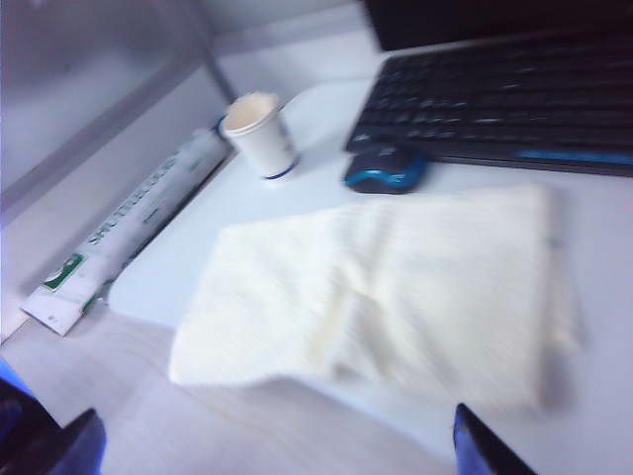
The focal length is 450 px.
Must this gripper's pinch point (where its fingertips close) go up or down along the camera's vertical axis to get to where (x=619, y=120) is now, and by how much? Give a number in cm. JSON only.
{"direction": "up", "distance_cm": 12.9}

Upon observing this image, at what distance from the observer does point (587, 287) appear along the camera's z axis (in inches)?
11.39

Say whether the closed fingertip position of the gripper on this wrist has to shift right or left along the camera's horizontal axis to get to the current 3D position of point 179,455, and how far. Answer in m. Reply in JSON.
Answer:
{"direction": "left", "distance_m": 0.120}

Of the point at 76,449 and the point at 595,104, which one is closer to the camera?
the point at 76,449

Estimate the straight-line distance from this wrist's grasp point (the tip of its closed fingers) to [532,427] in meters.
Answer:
0.215

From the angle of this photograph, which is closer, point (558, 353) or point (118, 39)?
point (558, 353)

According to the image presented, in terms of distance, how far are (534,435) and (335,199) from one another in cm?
30.9

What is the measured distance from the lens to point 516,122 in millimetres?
409

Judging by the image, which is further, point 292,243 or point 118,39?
point 118,39

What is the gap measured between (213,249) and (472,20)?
0.357 m

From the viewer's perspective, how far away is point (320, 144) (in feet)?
1.980

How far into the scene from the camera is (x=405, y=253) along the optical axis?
38.0cm

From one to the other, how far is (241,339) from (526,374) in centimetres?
22.6

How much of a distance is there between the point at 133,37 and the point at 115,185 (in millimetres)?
242

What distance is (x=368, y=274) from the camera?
1.239 feet

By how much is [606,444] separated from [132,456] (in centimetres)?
39.5

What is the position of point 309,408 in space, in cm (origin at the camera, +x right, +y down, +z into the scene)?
(-1.1, 14.8, 38.9)

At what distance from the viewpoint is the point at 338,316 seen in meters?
0.352

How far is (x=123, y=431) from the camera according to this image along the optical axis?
45.4 cm

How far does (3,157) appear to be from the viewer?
2.067ft

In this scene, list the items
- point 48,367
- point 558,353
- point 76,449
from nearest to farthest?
1. point 76,449
2. point 558,353
3. point 48,367

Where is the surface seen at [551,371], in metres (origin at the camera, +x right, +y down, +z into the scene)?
(0.136, 0.080, 0.268)

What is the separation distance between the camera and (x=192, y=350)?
1.339ft

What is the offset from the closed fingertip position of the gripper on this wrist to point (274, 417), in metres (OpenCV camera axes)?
(-0.033, 0.122, 0.301)

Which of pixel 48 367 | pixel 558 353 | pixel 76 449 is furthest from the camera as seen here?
pixel 48 367

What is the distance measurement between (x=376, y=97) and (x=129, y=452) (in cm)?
46.4

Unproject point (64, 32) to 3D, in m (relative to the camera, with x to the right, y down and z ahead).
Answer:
(-0.377, -0.299, 0.661)
